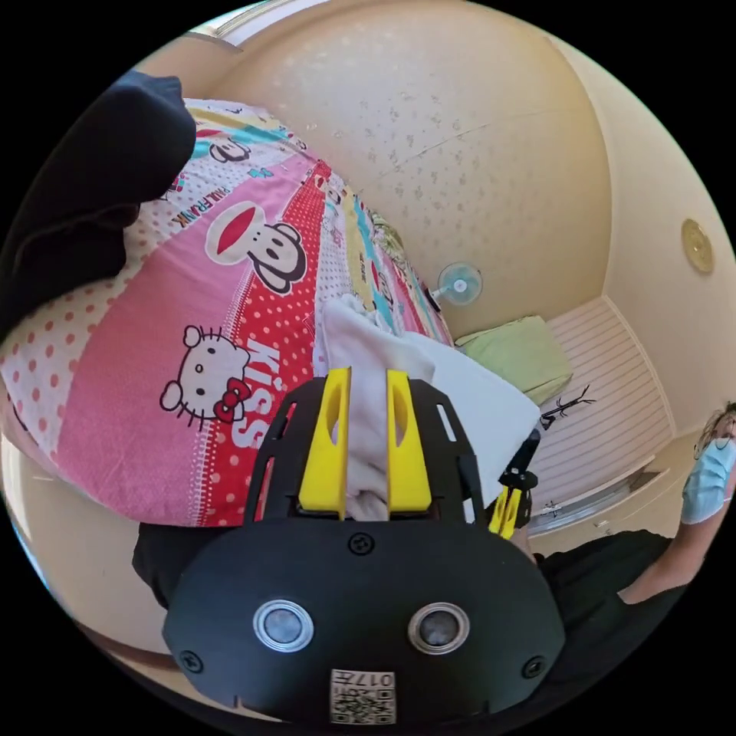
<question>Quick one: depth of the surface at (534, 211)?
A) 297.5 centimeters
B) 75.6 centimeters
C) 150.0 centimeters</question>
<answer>C</answer>
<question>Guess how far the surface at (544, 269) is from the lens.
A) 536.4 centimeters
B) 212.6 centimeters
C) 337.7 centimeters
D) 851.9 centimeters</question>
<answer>B</answer>
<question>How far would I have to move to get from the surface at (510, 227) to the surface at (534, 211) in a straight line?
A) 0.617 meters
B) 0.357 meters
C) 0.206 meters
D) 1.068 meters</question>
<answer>B</answer>
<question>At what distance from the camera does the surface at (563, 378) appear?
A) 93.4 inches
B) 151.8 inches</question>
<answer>A</answer>
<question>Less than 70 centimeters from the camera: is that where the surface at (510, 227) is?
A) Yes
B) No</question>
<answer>B</answer>
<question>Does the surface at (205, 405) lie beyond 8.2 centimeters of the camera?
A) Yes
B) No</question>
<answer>A</answer>
